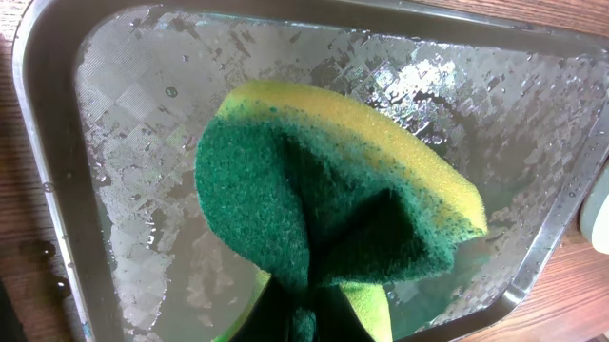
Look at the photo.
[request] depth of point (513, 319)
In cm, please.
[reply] 39.9
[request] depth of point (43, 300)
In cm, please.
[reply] 15.4
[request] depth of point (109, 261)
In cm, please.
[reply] 15.7
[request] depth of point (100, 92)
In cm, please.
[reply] 12.5
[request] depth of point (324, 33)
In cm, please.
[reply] 14.9
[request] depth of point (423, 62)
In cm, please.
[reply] 17.7
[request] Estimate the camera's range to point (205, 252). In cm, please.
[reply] 17.7
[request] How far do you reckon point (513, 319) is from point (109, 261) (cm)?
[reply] 46.8
